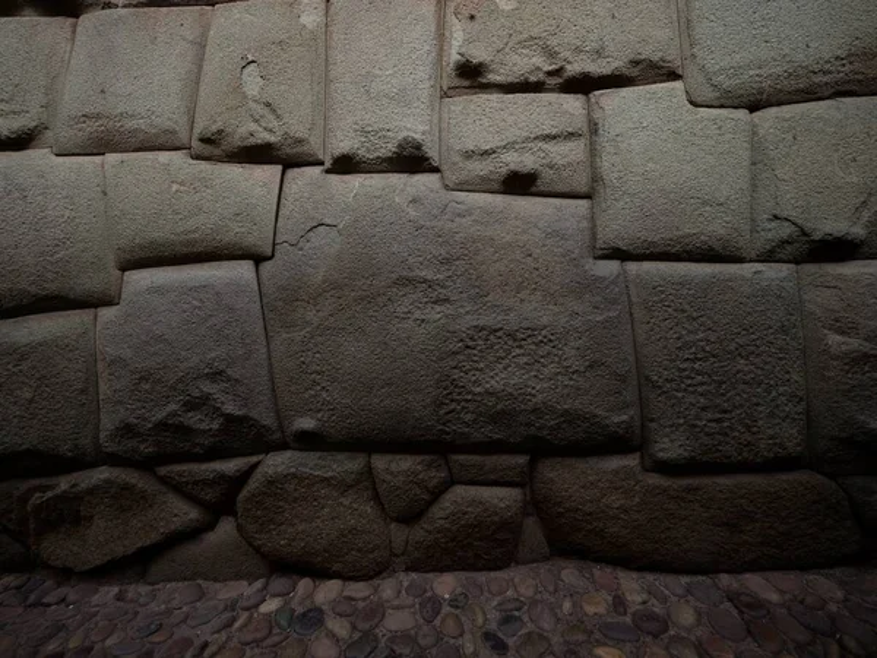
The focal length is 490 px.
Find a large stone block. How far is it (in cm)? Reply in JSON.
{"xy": [443, 319], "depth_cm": 151.0}
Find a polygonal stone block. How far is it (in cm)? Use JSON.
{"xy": [719, 364], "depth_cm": 150.7}
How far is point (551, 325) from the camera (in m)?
1.507
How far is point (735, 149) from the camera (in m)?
1.502
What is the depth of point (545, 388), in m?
1.514
